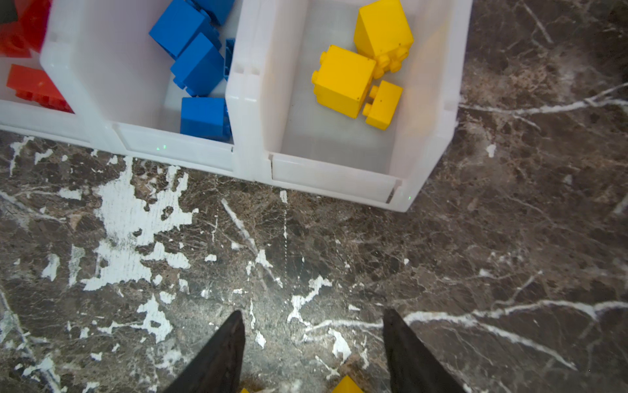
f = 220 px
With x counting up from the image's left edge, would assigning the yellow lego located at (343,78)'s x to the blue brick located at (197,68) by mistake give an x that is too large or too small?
too large

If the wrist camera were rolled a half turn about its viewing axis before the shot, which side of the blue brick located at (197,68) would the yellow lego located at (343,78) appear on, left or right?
left

